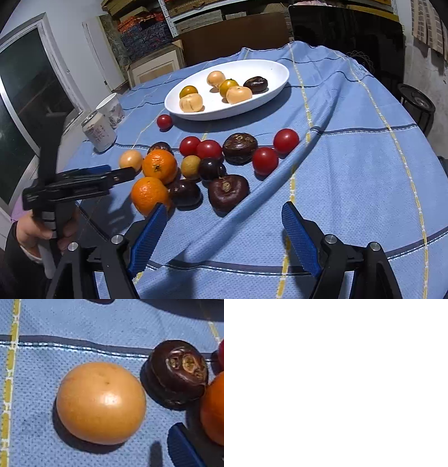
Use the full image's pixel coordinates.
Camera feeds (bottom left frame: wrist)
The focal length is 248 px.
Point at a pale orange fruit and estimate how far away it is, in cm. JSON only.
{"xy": [100, 402], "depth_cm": 10.8}
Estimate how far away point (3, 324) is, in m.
0.16
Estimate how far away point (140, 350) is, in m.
0.16
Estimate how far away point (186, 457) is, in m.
0.09
